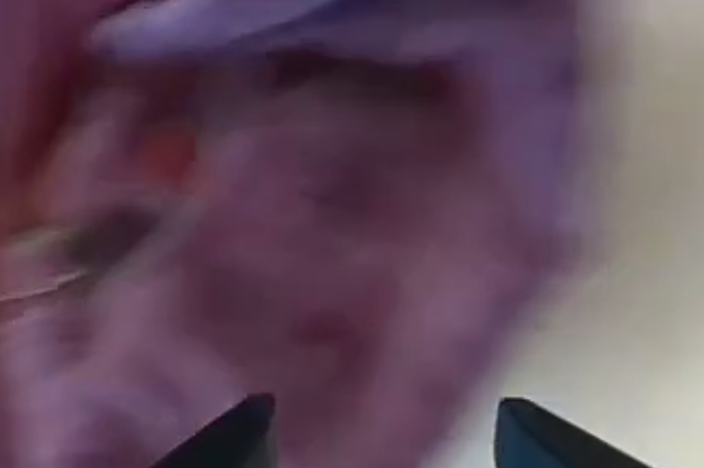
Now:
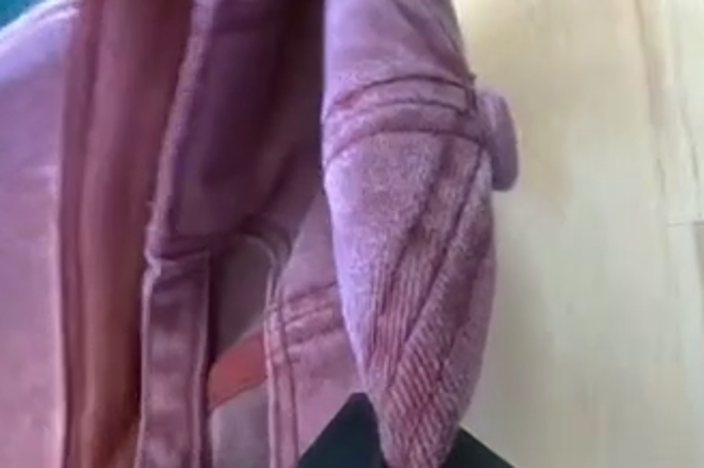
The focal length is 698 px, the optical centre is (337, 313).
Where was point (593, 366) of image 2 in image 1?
out of view
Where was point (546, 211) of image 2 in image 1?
out of view
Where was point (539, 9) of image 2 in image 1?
out of view
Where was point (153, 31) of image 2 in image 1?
out of view
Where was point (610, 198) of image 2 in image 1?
out of view
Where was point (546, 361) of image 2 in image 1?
[664, 149]
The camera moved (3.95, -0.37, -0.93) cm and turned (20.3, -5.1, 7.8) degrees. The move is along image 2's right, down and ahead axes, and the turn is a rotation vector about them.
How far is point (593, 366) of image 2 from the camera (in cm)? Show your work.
In image 1: out of view, so can't triangulate
Depth by eye ≈ 17.2 cm
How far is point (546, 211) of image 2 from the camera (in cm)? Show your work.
In image 1: out of view, so can't triangulate
Depth by eye ≈ 18.0 cm
